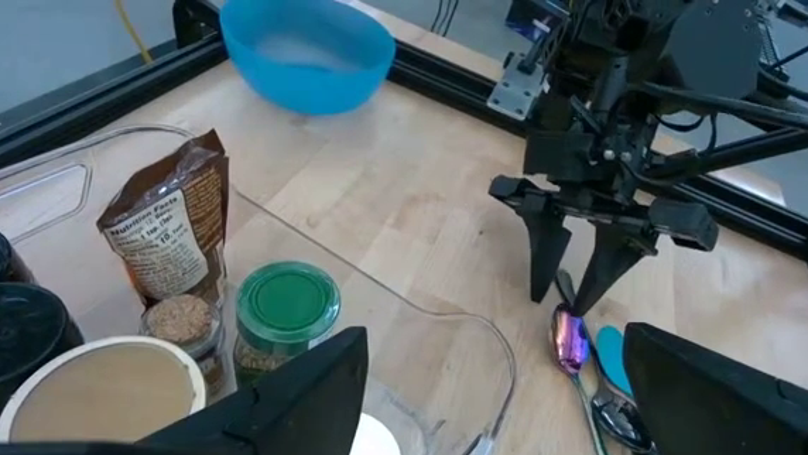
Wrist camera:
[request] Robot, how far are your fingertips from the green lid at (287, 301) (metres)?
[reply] 0.121
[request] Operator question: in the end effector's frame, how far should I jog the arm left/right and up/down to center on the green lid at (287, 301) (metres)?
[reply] 0.081 left, then 0.030 down
